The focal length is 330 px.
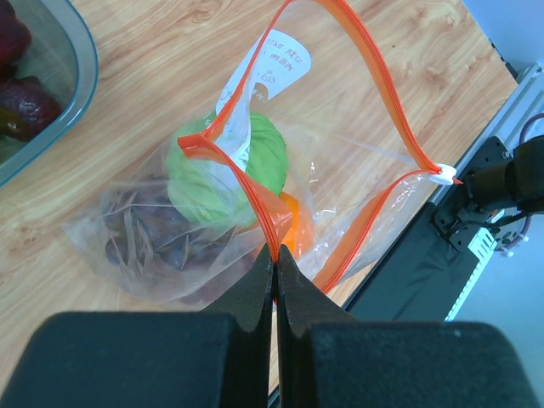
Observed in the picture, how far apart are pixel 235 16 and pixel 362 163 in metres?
0.24

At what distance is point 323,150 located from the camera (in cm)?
41.0

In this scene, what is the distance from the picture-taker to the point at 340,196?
410mm

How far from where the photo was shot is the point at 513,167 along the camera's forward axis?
40.4 cm

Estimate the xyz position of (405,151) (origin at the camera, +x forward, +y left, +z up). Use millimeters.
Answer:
(457, -177, 76)

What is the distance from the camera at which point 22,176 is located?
0.957 ft

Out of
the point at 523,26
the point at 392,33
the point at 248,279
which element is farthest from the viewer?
the point at 523,26

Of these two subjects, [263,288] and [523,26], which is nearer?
[263,288]

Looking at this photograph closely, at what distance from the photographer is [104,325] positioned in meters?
0.03

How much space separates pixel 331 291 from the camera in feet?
1.27

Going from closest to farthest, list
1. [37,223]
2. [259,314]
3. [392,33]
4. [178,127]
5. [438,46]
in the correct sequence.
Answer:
1. [259,314]
2. [37,223]
3. [178,127]
4. [392,33]
5. [438,46]

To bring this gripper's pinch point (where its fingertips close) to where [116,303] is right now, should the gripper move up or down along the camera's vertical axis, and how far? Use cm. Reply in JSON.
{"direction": "down", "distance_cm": 7.0}

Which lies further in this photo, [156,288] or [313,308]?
[156,288]

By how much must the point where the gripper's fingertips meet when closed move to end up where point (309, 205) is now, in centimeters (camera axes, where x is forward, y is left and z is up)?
(24.3, -3.9, 2.2)

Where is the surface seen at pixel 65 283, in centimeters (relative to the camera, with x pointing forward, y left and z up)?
(29.3, 18.9, -6.9)

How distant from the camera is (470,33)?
544 millimetres

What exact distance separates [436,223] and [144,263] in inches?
14.50

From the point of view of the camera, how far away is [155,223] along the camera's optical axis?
1.034ft

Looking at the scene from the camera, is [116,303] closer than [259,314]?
No

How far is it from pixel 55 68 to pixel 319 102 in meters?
0.28

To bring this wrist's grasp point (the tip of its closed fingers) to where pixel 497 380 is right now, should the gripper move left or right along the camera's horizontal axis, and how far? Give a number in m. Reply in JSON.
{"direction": "right", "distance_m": 0.021}

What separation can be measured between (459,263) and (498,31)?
17.70 inches

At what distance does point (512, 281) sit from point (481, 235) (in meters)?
0.09

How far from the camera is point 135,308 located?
31.1cm

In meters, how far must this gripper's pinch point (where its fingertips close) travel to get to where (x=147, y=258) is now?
0.20

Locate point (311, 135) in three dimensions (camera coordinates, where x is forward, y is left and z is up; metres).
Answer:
(0.406, -0.041, 0.087)

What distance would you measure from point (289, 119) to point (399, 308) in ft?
0.89
